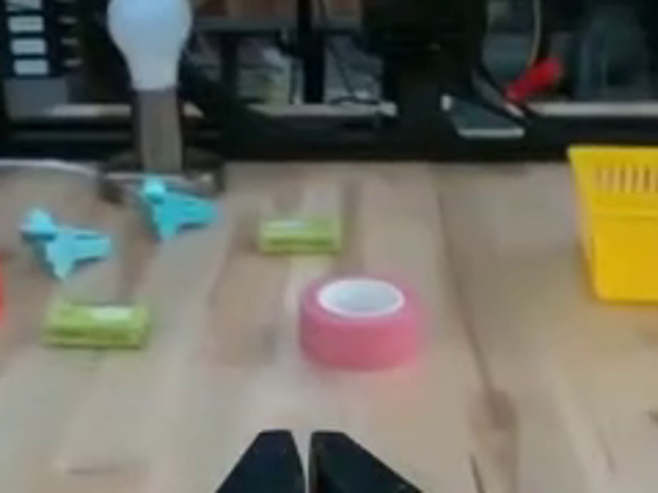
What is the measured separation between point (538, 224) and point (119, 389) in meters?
0.321

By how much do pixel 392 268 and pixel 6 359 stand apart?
0.232 meters

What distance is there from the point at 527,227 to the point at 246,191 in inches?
8.05

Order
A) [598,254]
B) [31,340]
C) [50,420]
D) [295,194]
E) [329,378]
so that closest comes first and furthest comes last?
[50,420], [329,378], [31,340], [598,254], [295,194]

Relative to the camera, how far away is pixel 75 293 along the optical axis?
511 mm

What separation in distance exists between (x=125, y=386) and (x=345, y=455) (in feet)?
1.112

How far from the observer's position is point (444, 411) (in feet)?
1.326

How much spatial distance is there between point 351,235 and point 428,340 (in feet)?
0.478

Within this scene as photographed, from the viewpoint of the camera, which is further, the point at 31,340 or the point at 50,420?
the point at 31,340

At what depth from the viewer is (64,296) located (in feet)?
1.662

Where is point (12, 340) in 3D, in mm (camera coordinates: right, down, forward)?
(-167, 49, 456)

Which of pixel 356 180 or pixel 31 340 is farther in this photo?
pixel 356 180

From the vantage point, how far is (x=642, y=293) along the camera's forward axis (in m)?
0.492

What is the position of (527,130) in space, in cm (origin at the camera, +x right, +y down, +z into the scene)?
(15.5, -9.1, 74.9)

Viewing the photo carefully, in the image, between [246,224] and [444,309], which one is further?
[246,224]

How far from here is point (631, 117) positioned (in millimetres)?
785

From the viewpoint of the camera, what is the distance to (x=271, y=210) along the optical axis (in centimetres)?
63.8

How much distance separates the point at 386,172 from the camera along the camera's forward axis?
71.6 cm

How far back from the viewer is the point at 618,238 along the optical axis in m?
0.480

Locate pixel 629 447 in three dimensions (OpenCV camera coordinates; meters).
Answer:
(0.124, 0.084, 0.382)

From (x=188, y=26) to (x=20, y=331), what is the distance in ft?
0.892

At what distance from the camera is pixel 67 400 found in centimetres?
40.4

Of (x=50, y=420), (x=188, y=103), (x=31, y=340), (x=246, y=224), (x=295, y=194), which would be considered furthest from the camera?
(x=188, y=103)
